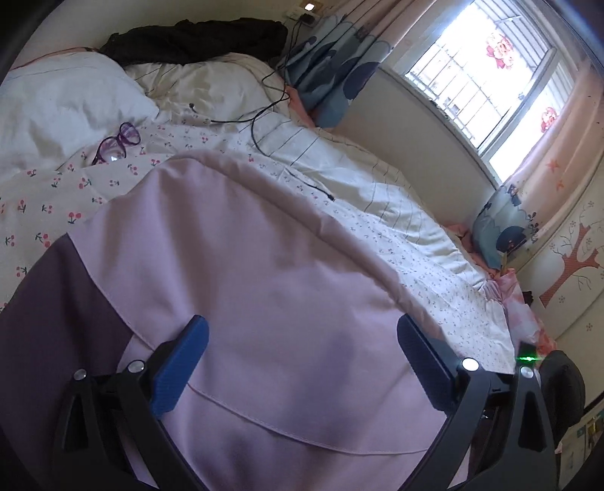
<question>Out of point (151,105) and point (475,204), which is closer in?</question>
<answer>point (151,105)</answer>
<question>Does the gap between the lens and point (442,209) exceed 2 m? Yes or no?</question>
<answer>No.</answer>
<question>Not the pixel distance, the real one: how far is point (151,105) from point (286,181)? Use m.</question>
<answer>0.331</answer>
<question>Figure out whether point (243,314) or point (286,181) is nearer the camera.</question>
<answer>point (243,314)</answer>
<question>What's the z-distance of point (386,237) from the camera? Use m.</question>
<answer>0.565</answer>
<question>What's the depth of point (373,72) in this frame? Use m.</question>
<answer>0.645</answer>
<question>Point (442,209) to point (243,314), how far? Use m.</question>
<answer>1.232</answer>
